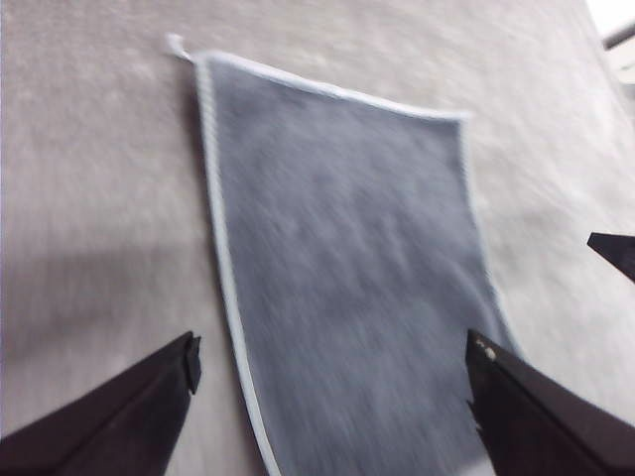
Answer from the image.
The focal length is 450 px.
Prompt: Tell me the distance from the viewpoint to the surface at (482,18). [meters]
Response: The surface at (482,18) lies at roughly 0.485 m from the camera.

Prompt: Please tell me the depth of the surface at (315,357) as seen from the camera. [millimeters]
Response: The distance between the lens and the surface at (315,357) is 228 mm.

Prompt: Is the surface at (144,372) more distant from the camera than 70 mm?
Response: Yep.

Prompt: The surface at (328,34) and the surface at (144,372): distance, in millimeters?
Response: distance from the surface at (328,34) to the surface at (144,372) is roughly 274 mm

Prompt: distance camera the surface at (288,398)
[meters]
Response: The surface at (288,398) sits 0.213 m from the camera.

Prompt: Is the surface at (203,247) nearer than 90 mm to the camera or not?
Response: Nope.

